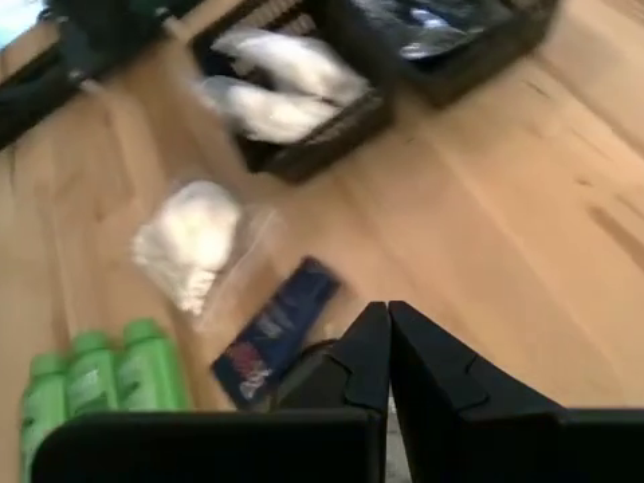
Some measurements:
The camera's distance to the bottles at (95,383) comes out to 29.2 cm.
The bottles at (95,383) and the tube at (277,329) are 13.1 cm apart.
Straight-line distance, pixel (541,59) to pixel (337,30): 14.4 cm.
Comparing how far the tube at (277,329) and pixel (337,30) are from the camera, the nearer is the tube at (277,329).
